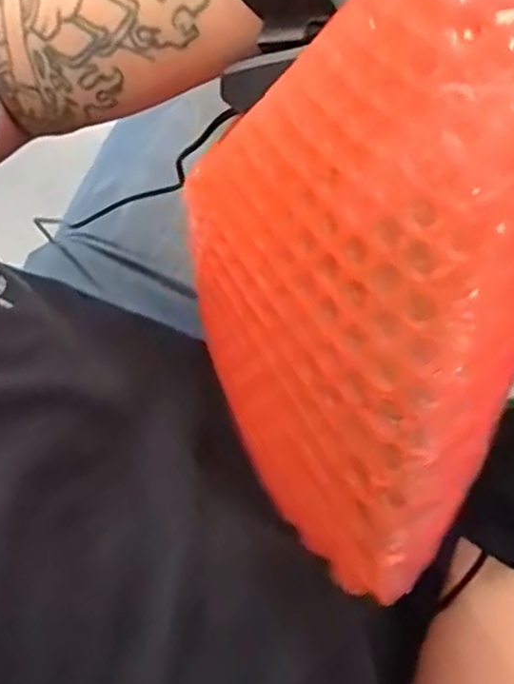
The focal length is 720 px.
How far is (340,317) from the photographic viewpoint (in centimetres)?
16.9

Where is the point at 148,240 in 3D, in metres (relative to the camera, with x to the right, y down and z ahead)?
(-0.083, -0.087, 0.574)

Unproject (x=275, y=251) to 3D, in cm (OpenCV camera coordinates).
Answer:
(0.5, -2.6, 18.9)

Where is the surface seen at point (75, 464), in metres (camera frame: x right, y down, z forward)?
(-0.057, 0.035, 0.253)

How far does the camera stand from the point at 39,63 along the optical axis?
30.6 centimetres

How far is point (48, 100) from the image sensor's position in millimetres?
324

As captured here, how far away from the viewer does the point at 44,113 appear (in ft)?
1.096

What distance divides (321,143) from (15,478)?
0.136 meters

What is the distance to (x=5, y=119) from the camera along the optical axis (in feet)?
1.118

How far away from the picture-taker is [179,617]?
231 mm

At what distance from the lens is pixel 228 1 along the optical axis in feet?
0.836

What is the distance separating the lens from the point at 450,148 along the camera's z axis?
13.7 cm

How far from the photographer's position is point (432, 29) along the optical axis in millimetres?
134
